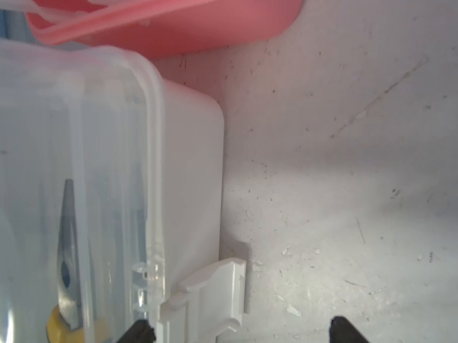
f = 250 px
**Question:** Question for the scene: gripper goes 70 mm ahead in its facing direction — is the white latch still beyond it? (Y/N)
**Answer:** N.

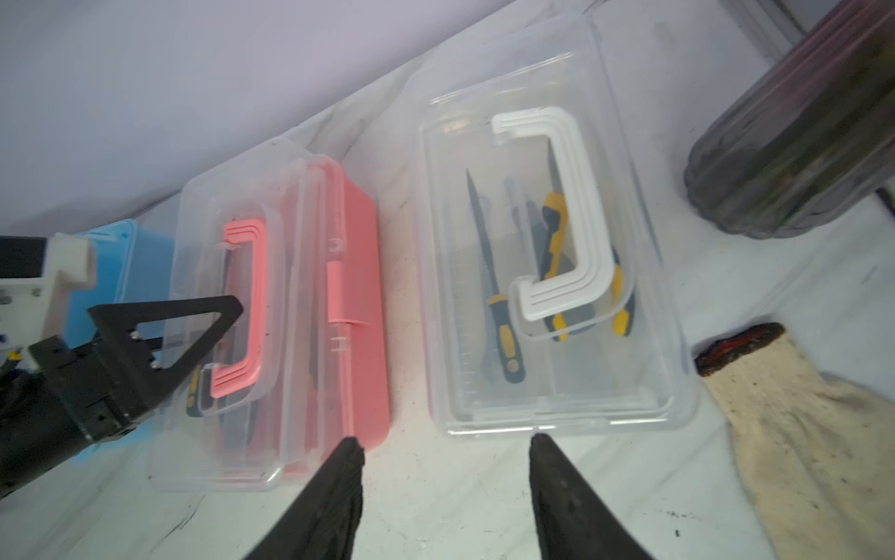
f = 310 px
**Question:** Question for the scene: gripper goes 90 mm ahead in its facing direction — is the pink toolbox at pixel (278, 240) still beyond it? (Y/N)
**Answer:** Y.

